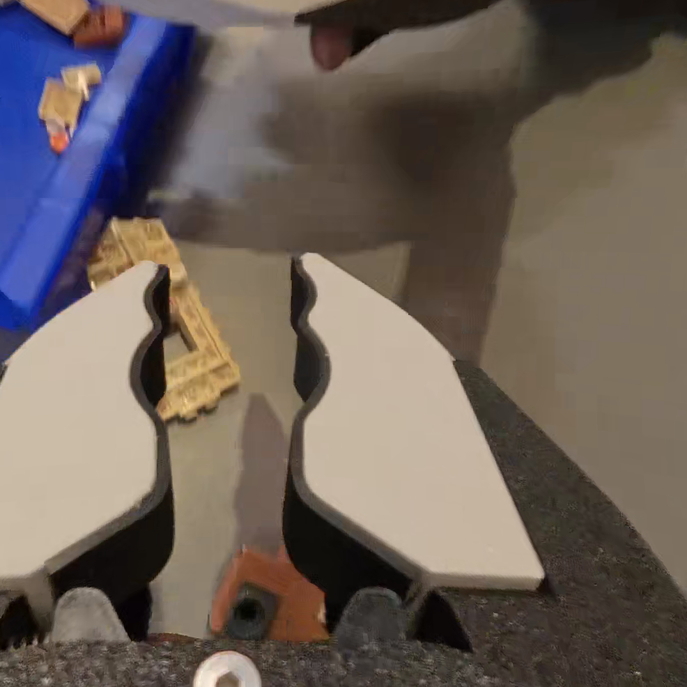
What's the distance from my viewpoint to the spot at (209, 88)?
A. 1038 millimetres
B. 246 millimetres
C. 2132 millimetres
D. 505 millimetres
B
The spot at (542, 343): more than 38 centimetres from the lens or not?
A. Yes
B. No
B
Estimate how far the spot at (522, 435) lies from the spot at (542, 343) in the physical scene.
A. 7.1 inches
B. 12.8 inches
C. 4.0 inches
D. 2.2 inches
A
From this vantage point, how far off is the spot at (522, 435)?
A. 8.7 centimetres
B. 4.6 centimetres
A
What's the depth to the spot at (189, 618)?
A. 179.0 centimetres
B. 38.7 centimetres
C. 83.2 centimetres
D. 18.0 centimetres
D
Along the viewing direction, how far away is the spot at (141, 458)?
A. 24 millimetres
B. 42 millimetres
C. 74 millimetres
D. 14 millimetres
C
